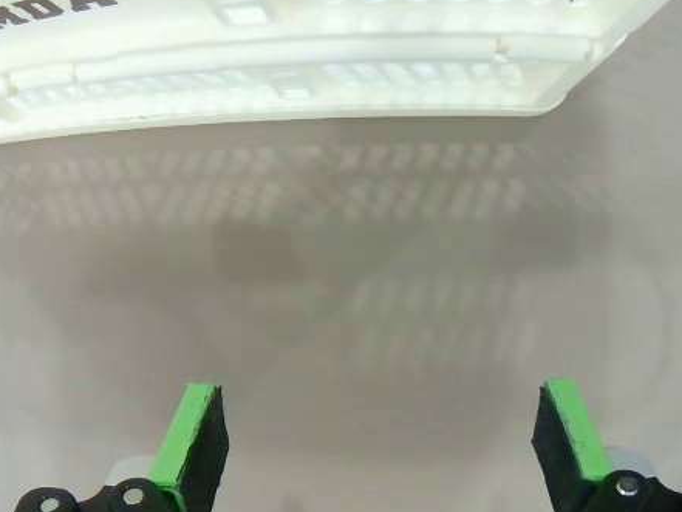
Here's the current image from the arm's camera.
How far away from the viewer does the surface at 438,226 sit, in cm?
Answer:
The camera is 24.0 cm from the surface at 438,226.
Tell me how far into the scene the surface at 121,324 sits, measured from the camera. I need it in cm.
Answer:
The depth is 25.3 cm.
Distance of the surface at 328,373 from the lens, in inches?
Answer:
Roughly 9.7 in from the viewpoint.
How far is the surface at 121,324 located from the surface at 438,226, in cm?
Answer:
Around 15.4 cm.
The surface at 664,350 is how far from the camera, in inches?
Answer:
Maybe 9.1 in.
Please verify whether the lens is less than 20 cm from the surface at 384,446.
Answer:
Nope
